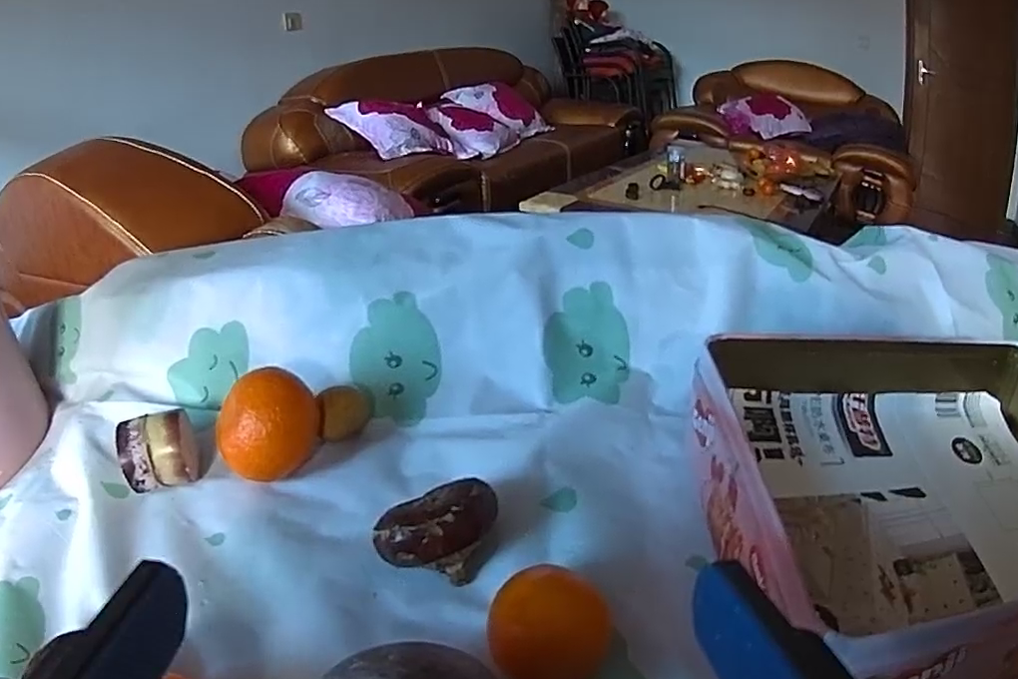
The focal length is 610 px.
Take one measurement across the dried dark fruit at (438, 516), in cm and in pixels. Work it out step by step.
Real size ≈ 3.0 cm
Edges: (423, 569), (448, 483)
Size in pixels = √((448 − 423)² + (569 − 483)²) = 90 px
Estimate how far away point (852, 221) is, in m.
2.579
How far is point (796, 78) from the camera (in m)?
2.944
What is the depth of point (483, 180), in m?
2.238
